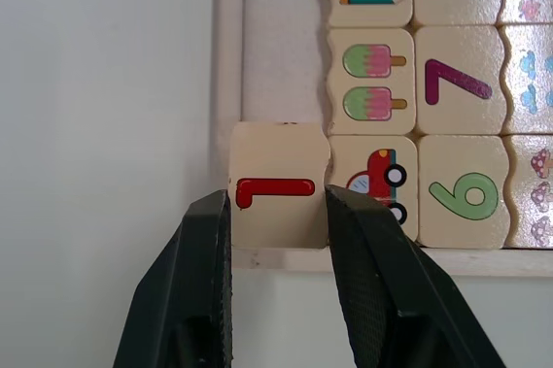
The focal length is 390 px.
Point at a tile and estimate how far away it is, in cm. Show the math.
Pixel: (463, 169)
Opposite edges: (463, 136), (464, 247)
Span in the image = √((464 − 463)² + (247 − 136)²) = 111 px
Physical span ≈ 3.5 cm
Depth = focal length × physical span ÷ span in the image = 390 × 3.5 ÷ 111 = 12.3 cm
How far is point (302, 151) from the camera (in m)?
0.10
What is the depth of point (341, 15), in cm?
12.6
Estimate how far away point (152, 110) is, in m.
0.13
